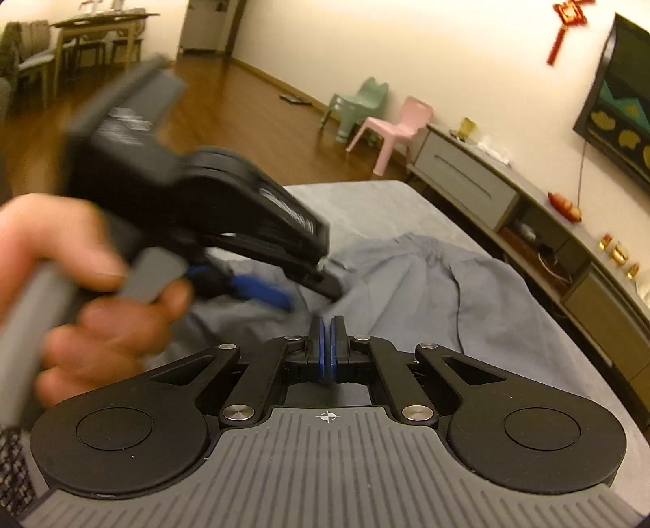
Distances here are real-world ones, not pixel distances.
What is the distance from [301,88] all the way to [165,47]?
7.436 ft

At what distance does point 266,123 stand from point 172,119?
71.8 centimetres

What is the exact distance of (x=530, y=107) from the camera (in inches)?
51.44

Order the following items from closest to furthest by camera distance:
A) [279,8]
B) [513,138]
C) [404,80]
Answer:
1. [513,138]
2. [404,80]
3. [279,8]

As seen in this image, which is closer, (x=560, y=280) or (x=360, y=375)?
(x=360, y=375)

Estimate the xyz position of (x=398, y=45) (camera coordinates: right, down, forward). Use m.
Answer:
(0.514, -1.678, 1.894)

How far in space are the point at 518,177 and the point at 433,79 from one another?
0.945 meters

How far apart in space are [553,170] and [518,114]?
386 mm

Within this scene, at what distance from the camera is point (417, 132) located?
186.3cm

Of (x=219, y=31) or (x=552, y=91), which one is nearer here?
(x=552, y=91)

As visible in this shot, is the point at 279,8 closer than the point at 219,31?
Yes

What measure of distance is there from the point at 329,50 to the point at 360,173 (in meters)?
1.670

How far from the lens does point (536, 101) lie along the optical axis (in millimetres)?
1265

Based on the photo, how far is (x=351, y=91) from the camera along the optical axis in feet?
7.882

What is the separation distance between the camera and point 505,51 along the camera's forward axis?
1.289m

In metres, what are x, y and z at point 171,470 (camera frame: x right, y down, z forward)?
(-0.029, 0.038, 0.039)

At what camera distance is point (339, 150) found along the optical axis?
80.13 inches

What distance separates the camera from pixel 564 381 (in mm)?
367

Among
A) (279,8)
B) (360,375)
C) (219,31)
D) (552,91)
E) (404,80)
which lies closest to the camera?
(360,375)

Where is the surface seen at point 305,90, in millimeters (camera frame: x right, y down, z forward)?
(-284, -1826, 2898)

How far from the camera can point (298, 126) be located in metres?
2.227

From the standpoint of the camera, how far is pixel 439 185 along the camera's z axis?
1597mm

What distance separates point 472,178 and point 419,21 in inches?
53.90
